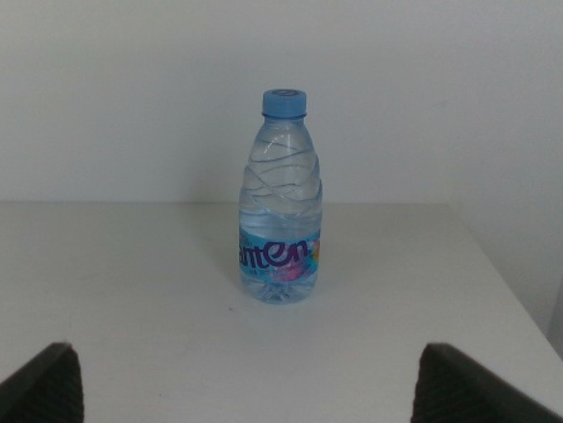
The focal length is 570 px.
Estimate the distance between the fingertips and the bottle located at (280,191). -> Close to 313 mm.
